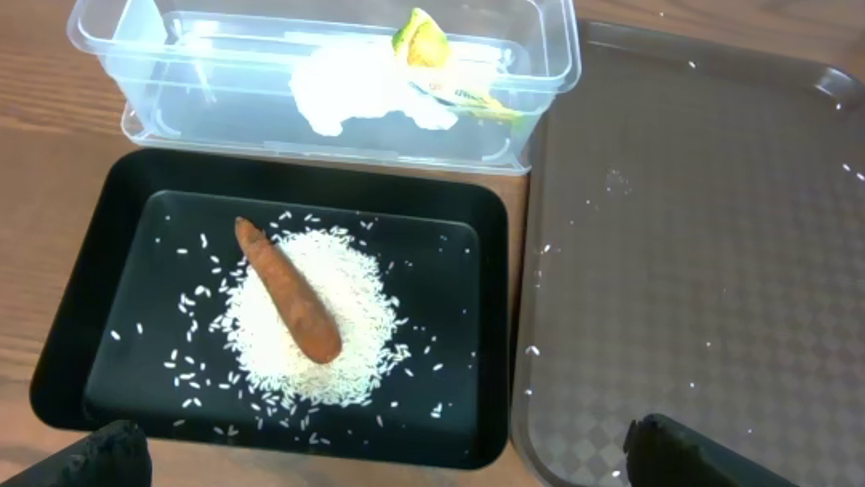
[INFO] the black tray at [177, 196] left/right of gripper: left
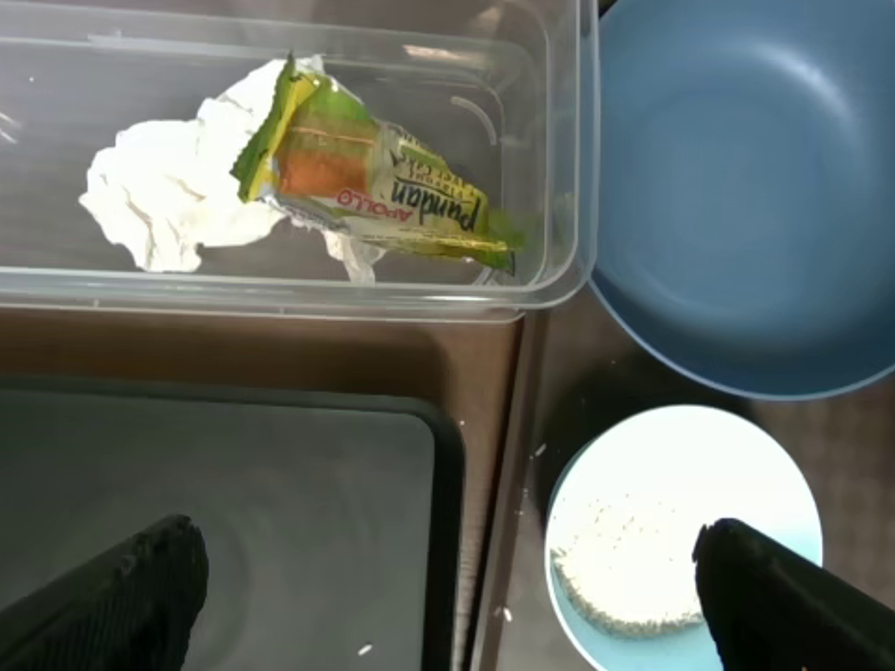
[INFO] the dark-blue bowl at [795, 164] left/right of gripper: right
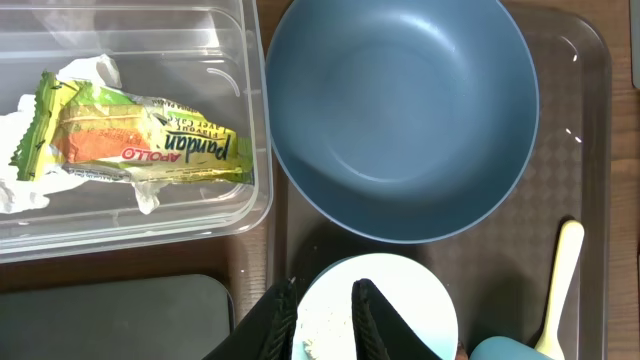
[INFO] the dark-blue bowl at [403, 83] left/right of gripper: right
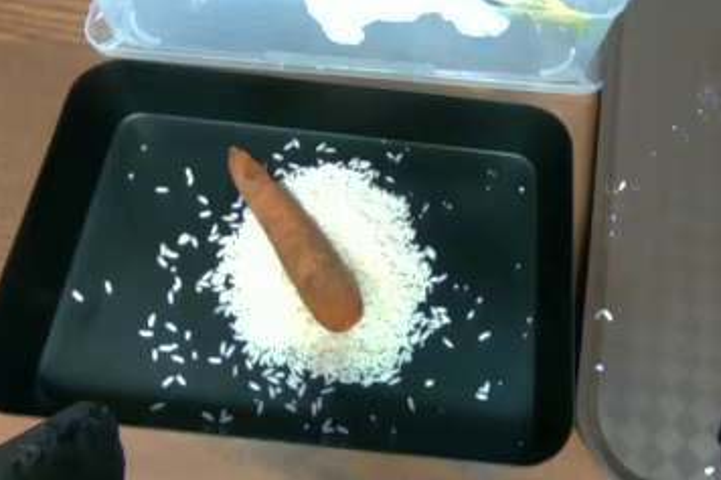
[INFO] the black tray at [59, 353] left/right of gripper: left
